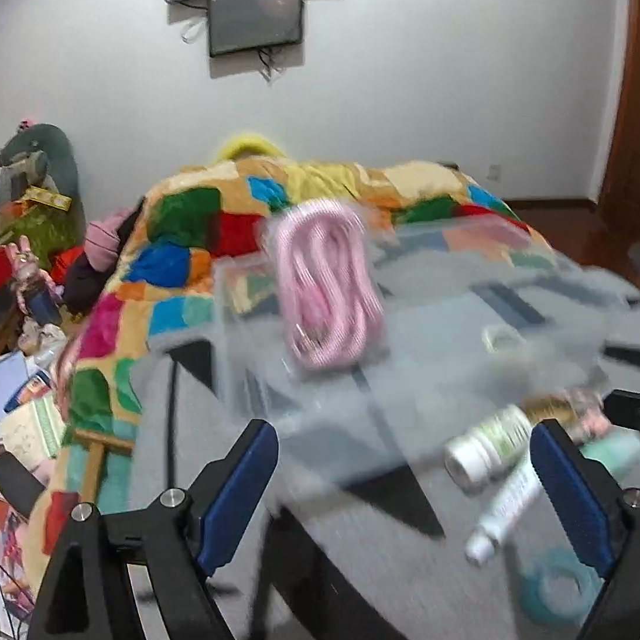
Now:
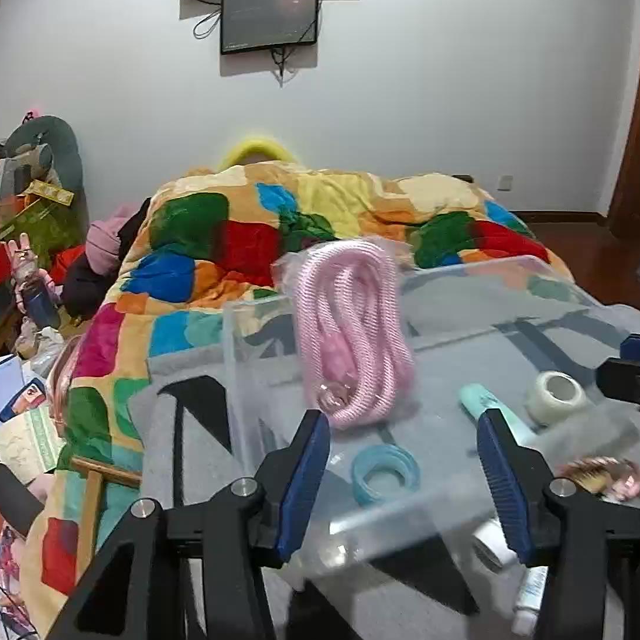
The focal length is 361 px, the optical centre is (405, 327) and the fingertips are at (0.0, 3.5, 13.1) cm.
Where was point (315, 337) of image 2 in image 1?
[294, 289]
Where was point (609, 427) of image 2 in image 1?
[577, 369]
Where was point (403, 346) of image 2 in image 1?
[373, 296]
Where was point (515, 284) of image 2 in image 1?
[495, 257]
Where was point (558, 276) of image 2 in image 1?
[538, 247]
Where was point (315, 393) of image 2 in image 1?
[294, 338]
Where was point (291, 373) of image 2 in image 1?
[277, 330]
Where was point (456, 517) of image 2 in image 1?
[424, 447]
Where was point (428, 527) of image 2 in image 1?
[397, 457]
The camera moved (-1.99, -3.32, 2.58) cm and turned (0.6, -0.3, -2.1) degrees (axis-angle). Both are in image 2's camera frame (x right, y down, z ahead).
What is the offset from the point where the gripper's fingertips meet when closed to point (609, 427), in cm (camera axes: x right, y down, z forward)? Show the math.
Match in image 1: (577, 369)
Lens distortion: too large to triangulate
Depth ≈ 20.3 cm
Right of the camera ≈ 13.4 cm
Down from the camera ≈ 6.5 cm
From the fingertips = (right, down, depth) - fingertips = (13.4, 6.5, 20.3) - (0.0, 3.5, 13.1) = (13.4, 3.0, 7.2) cm
If I closed now, would that point be between the fingertips? no
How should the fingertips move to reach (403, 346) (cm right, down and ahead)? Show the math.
Match in image 1: (373, 296)
Lens distortion: small
With the camera's turn undone = (373, 296) rotated by (-0.6, 0.3, 2.1) degrees = (376, 299)
Parallax in y = 299 - 346 = -47 px
Pixels from centre = 299 - 327 = -28 px
Depth = (focal length * move down - pixels from centre * move ahead) / parallax = (361 * (-3.32) - (-28) * 2.58) / (-47) = (-1198.52 - (-72.24)) / (-47) = -1126.28 / (-47) = 24.0 cm
Right of the camera = (x - centre x) * depth / focal length = (403 - 405) * 24.0 / 361 = -0.1 cm
Down from the camera = (y - centre y) * depth / focal length = (346 - 327) * 24.0 / 361 = 1.3 cm
From the fingertips = (right, down, depth) - fingertips = (-0.1, 1.3, 24.0) - (0.0, 3.5, 13.1) = (-0.1, -2.2, 10.9) cm
If I closed now, would that point be between the fingertips? no
